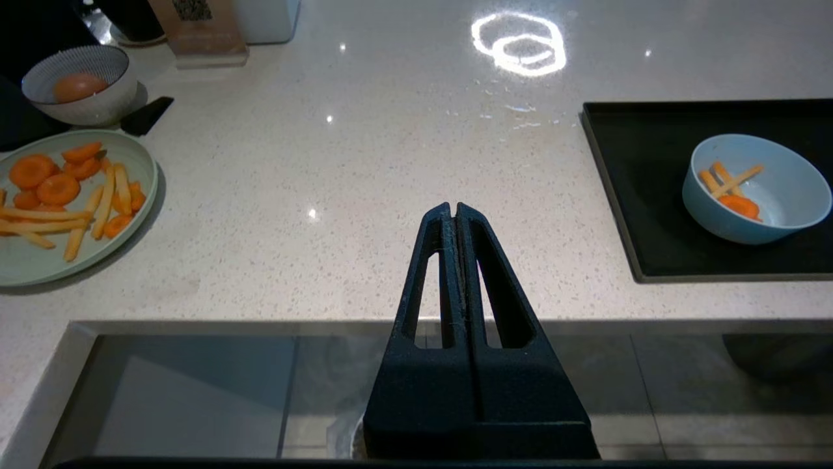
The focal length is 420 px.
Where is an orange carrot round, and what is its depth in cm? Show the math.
Location: (59, 189)
Edges: (45, 203), (71, 176)
Size in the image = sqrt((71 - 45)**2 + (203 - 176)**2) = 37 px
Actual size ~ 3.8 cm
Distance = focal length * actual size / size in the image = 420 * 3.8 / 37 = 43.1 cm
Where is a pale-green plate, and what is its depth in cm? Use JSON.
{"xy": [33, 266], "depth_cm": 40.8}
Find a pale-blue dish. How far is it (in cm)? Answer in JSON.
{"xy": [788, 189], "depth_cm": 42.5}
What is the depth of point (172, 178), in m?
0.491
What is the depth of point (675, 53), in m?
0.625
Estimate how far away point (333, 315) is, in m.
0.394
